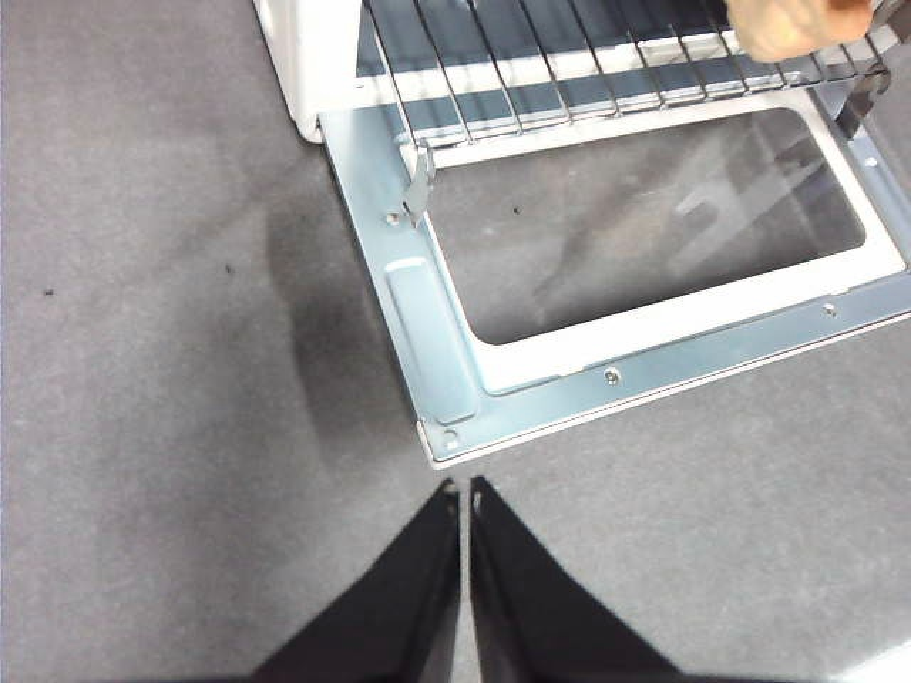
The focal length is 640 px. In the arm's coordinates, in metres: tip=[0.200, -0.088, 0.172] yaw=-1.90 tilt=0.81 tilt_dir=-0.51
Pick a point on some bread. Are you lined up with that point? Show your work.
Bread: at (790, 22)
Where the gripper would land, going straight down: (397, 560)
Gap right in the picture ≈ 0.146 m
Gap up in the picture ≈ 0.206 m
Picture right, in the arm's axes = (cos(yaw), sin(yaw)) = (cos(-1.90), sin(-1.90)) = (-0.323, -0.946)
Picture up, in the arm's axes = (-sin(yaw), cos(yaw)) = (0.946, -0.323)
Move = gap right × picture right + gap up × picture up = 0.146 × (-0.323, -0.946) + 0.206 × (0.946, -0.323) = (0.148, -0.205) m
Target = tip + move = (0.200, -0.088) + (0.148, -0.205) = (0.348, -0.293) m
Distance to move = √(0.148² + (-0.205)²) = 0.253 m
Lined up (within 0.02 m)? 0.253 ≥ 0.02, so no
